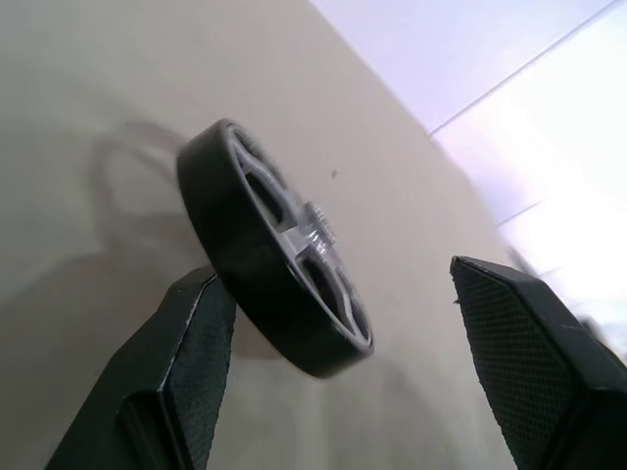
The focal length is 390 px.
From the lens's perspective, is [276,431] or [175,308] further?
[276,431]

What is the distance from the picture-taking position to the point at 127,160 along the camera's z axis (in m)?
0.12

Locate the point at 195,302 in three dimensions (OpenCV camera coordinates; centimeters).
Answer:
(-2.2, 1.2, 7.3)

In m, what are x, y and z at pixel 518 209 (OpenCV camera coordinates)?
(0.461, -0.070, 0.875)

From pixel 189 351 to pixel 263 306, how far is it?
0.02 metres

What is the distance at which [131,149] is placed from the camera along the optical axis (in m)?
0.12

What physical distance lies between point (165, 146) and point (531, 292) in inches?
4.67

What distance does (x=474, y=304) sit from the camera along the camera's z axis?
0.09m

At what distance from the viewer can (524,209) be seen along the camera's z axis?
0.88 meters

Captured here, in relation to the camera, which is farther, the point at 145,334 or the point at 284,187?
the point at 284,187

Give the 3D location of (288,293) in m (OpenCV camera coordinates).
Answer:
(-0.005, 0.011, 0.082)

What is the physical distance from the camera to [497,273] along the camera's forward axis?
8.2cm

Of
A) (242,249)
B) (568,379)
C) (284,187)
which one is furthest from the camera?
(284,187)

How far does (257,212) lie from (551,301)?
0.193ft

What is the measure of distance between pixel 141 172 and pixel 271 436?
0.08m

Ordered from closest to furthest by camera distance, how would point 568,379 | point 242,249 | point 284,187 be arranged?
1. point 568,379
2. point 242,249
3. point 284,187

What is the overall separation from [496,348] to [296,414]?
0.193 feet

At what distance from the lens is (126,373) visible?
0.06m

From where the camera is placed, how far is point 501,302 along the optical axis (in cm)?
7.8

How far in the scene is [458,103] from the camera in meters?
0.69

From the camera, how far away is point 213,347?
0.262 feet

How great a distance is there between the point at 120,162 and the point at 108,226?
2.5cm

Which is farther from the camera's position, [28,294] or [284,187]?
[284,187]
